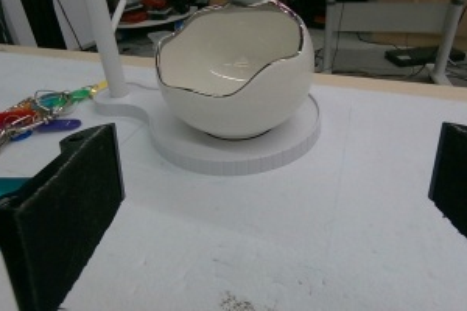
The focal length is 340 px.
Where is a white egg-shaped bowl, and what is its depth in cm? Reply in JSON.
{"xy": [237, 66], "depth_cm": 31.9}
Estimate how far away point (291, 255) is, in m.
0.206
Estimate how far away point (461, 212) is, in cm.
8.5
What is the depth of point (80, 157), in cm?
7.5
